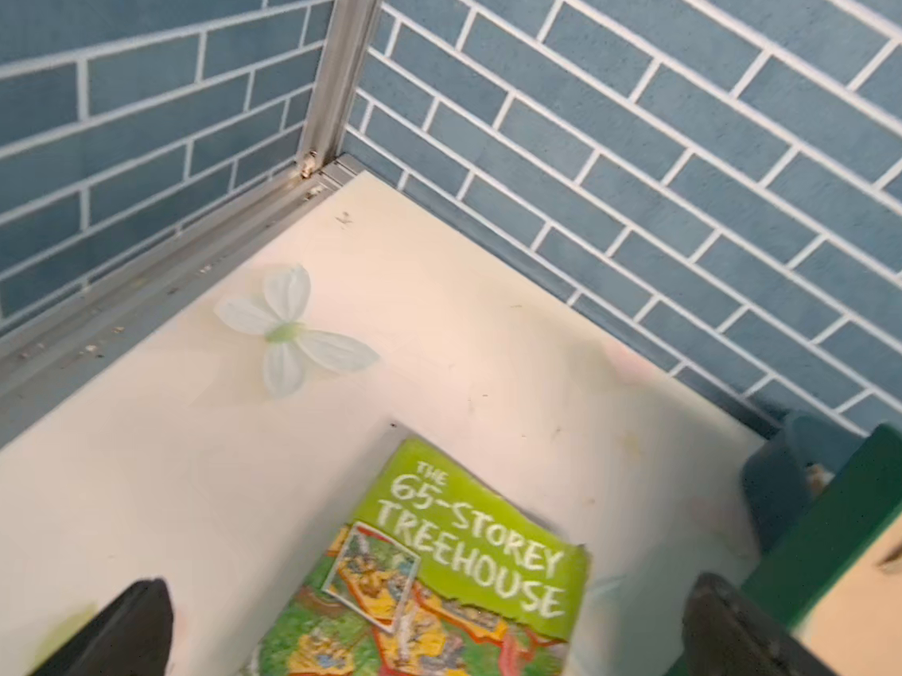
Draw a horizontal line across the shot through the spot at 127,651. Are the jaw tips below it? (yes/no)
no
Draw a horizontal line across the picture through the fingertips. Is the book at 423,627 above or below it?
below
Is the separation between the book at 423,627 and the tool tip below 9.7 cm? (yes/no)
no
